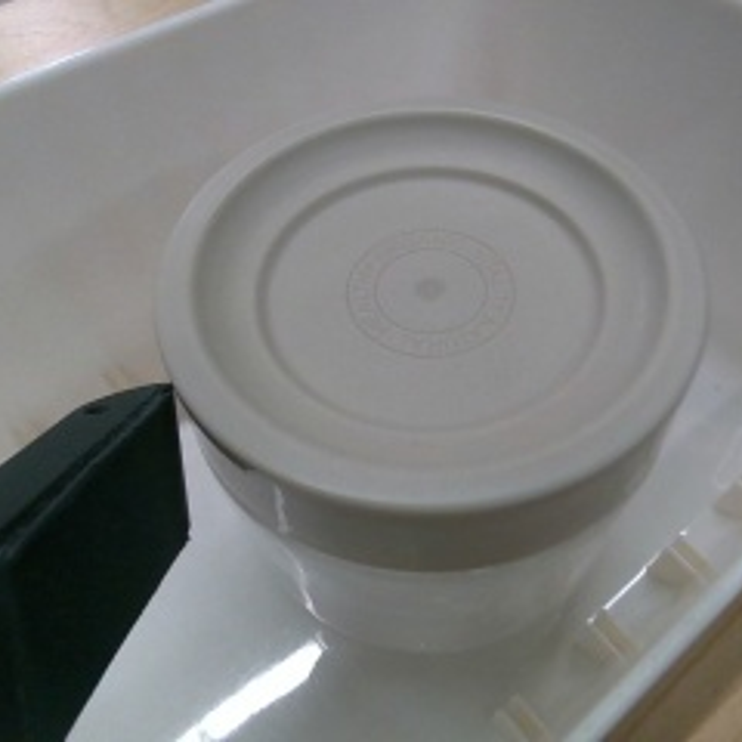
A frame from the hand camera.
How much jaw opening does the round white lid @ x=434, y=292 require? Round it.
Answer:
7 centimetres.
